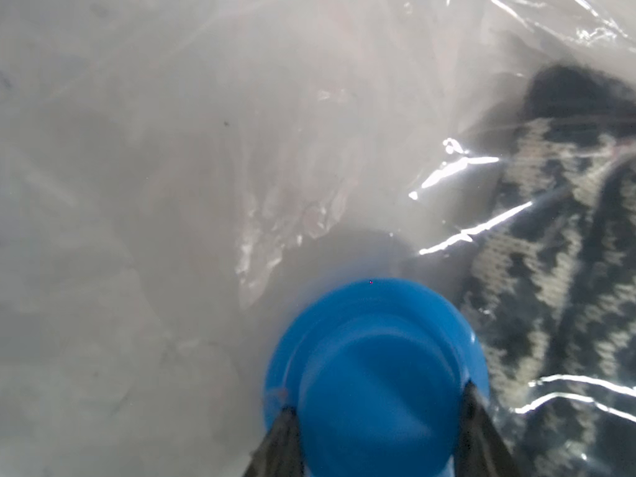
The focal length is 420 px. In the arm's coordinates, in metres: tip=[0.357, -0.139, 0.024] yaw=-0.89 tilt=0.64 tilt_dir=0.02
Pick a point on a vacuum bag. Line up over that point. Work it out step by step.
Vacuum bag: at (105, 79)
Going straight down, the gripper lands at: (376, 420)
Offset right in the picture ≈ -0.055 m
Offset up in the picture ≈ 0.070 m
Picture right, in the arm's axes = (cos(yaw), sin(yaw)) = (cos(-0.89), sin(-0.89)) = (0.629, -0.777)
Picture up, in the arm's axes = (-sin(yaw), cos(yaw)) = (0.777, 0.629)
Move = offset right · picture right + offset up · picture up = -0.055 · (0.629, -0.777) + 0.070 · (0.777, 0.629) = (0.020, 0.087) m
Target = tip + move = (0.357, -0.139) + (0.020, 0.087) = (0.377, -0.052) m
Length of the move = √(0.020² + 0.087²) = 0.089 m
Lined up already (within 0.02 m)? 0.089 ≥ 0.02, so no
